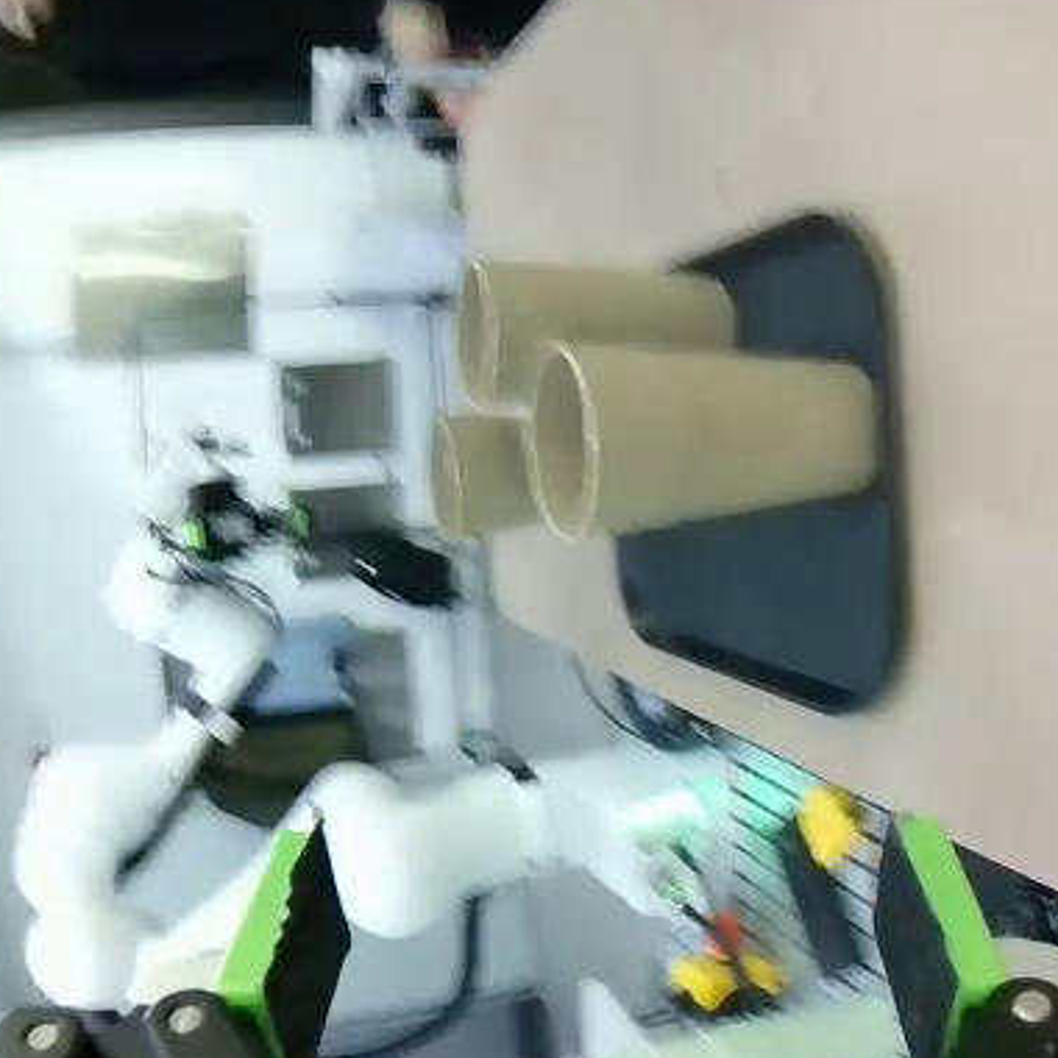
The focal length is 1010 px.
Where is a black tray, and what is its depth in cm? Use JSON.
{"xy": [783, 597], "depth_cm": 58.4}
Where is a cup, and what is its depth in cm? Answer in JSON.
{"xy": [647, 441], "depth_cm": 41.7}
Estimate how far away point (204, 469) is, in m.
0.950
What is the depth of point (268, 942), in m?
0.112
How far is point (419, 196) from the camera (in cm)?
426.2
